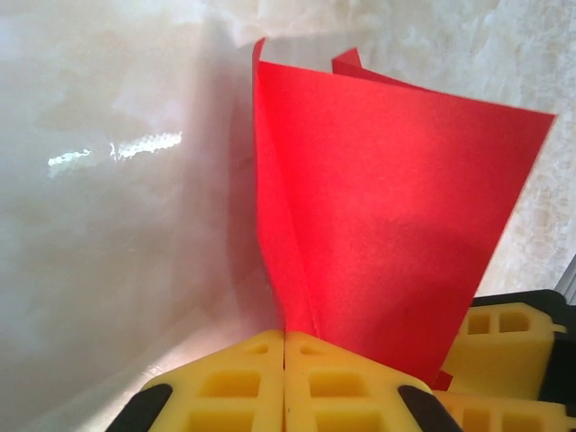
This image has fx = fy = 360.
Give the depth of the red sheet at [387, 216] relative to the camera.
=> 0.113 meters
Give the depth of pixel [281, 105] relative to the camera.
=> 0.107 meters
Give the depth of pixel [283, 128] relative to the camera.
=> 0.108 meters
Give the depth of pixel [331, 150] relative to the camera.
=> 0.109 meters
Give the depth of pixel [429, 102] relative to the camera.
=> 0.107 meters
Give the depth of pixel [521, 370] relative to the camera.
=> 0.112 meters
